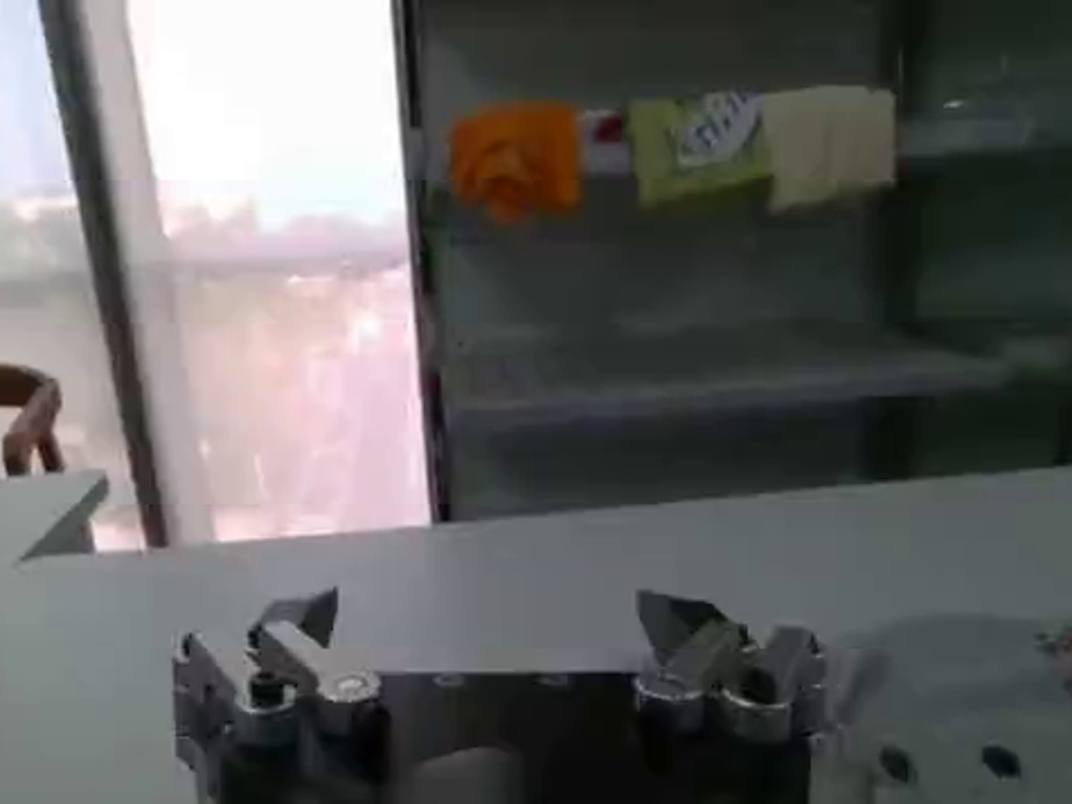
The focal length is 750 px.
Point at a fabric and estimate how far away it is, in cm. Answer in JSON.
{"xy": [514, 143], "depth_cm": 102.7}
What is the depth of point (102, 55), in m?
1.55
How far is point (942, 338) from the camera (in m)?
1.34
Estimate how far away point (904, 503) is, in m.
0.59
